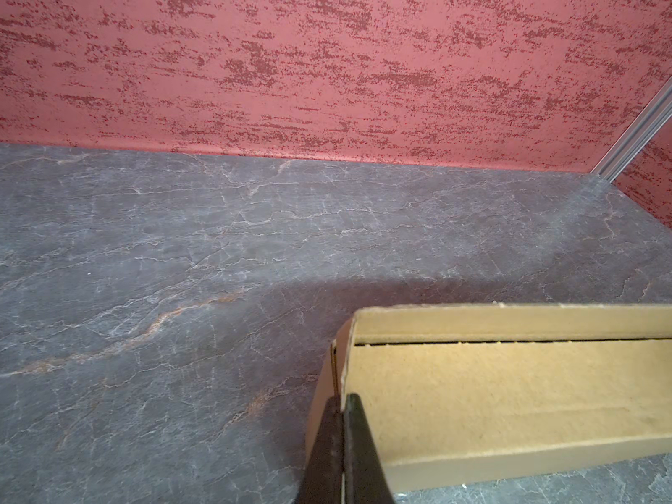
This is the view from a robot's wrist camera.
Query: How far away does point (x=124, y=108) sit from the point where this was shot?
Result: Maybe 40.7 cm.
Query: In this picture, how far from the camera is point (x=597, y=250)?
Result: The camera is 42.6 cm from point (x=597, y=250).
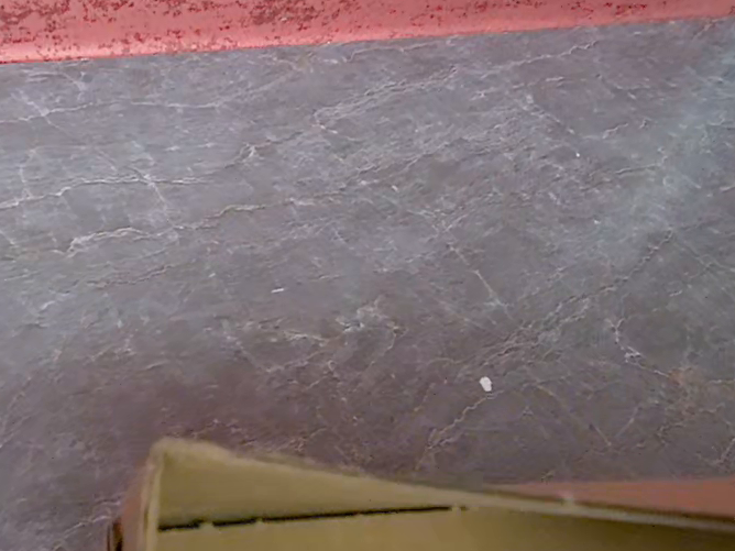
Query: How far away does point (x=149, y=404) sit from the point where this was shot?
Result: Maybe 29.1 cm.
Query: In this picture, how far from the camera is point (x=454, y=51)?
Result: The camera is 57.9 cm from point (x=454, y=51).
